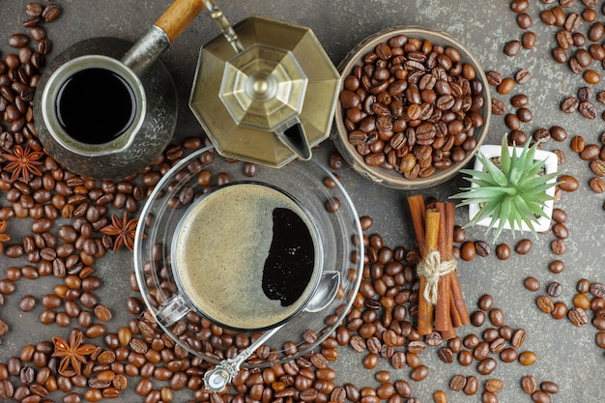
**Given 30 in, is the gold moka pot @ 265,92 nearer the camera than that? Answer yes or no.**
yes

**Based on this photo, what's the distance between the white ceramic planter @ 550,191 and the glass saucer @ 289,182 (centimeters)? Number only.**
16.3

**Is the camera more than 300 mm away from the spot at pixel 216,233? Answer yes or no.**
yes

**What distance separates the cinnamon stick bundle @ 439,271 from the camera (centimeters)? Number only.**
61.7

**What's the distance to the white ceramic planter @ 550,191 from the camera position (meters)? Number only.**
0.612

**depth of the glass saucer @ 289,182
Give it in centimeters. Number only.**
61.2

